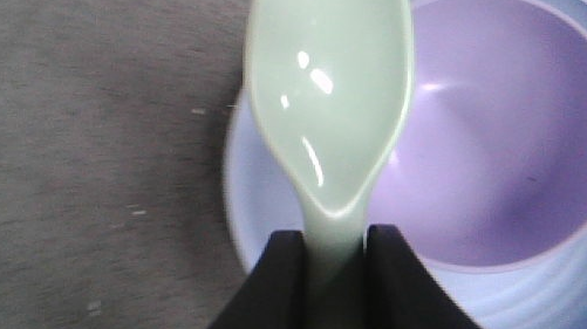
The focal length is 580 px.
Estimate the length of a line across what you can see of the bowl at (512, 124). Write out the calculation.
Actual size ≈ 12.7 cm
Endpoints: (481, 271), (538, 3)
Size in the image = √((538 - 481)² + (271 - 3)²) = 274 px
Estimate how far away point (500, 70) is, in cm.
30.6
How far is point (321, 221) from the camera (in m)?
0.117
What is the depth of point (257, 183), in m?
0.305
